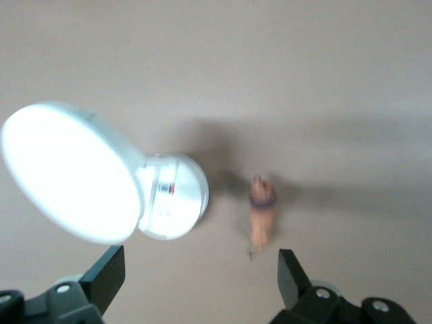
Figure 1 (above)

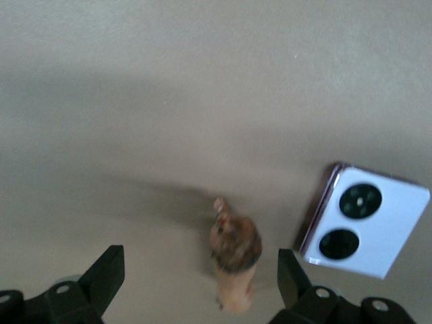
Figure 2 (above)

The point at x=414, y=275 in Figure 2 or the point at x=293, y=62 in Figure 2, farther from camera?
point at x=414, y=275 in Figure 2
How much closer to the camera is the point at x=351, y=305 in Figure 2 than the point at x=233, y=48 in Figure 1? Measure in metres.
0.246
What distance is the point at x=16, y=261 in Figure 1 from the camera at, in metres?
0.496
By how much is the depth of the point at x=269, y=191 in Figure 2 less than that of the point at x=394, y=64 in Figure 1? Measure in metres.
0.105
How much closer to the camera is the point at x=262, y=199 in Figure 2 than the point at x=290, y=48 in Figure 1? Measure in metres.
0.127
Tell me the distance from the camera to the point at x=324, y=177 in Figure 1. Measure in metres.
0.345
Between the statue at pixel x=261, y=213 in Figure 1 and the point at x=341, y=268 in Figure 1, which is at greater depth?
point at x=341, y=268 in Figure 1
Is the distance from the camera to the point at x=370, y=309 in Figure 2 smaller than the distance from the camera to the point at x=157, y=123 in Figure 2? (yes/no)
yes
